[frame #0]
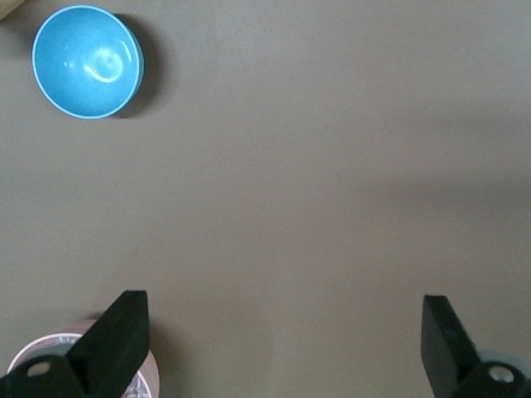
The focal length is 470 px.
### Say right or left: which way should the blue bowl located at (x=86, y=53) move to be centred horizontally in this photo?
Right.

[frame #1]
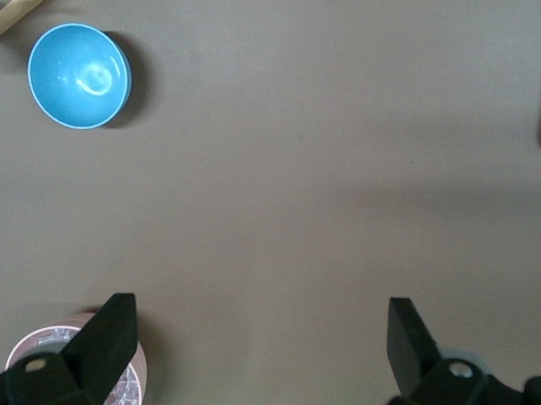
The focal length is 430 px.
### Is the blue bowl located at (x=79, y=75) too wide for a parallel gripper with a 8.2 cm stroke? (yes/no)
Yes.

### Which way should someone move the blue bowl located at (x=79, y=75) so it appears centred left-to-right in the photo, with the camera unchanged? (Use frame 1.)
Right.

